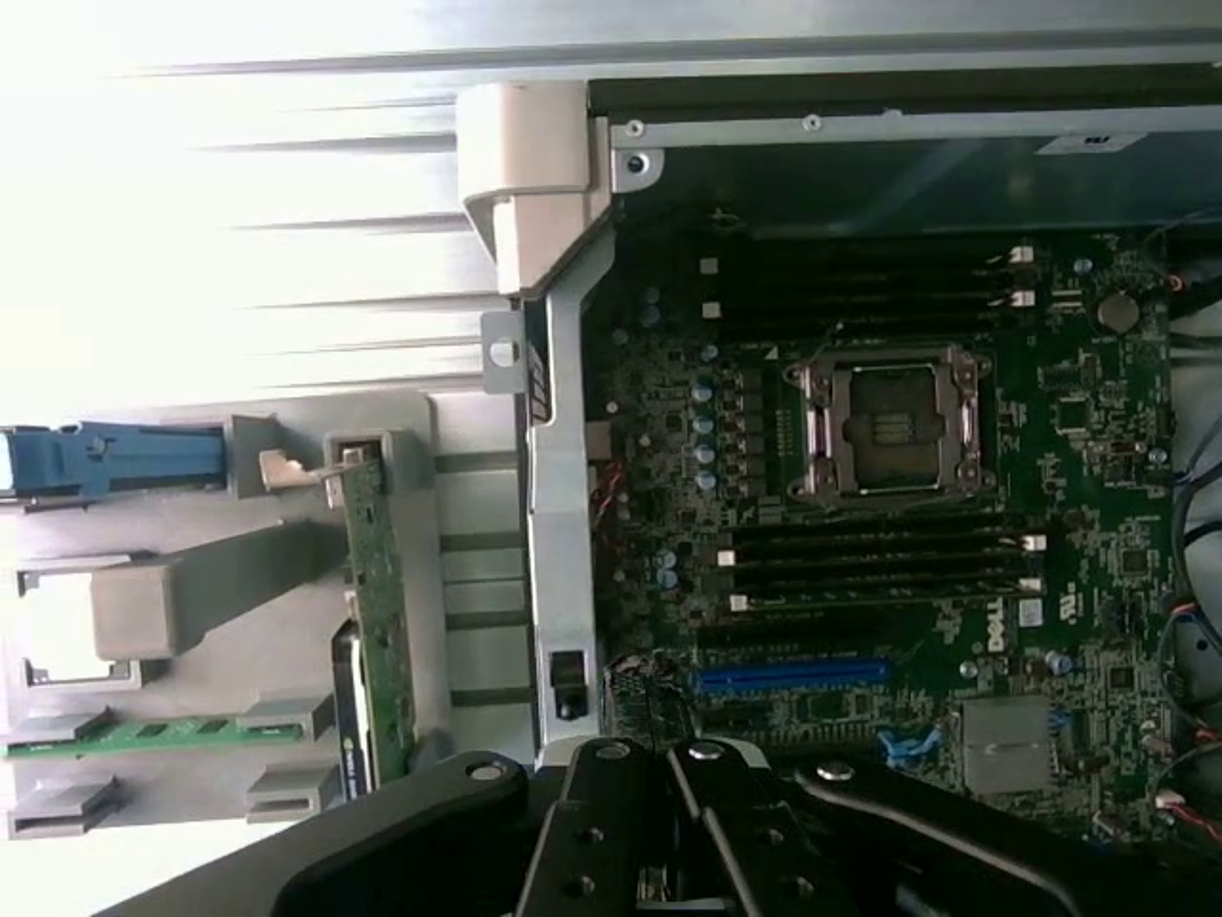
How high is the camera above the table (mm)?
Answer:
The camera is at 376 millimetres.
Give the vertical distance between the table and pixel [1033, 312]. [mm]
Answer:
Its height is 24 millimetres.
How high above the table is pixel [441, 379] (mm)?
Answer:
It's 0 millimetres up.
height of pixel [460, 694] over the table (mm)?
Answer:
It's 0 millimetres up.
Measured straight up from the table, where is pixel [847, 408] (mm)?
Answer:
Its height is 20 millimetres.
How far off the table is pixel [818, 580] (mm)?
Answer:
It's 19 millimetres up.
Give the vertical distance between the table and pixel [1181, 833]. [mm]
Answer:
Its height is 15 millimetres.
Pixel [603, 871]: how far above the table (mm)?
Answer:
Its height is 300 millimetres.
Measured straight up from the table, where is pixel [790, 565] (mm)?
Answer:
It's 21 millimetres up.
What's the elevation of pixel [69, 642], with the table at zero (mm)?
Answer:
Its height is 25 millimetres.
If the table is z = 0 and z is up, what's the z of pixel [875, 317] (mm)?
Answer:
Its height is 16 millimetres.
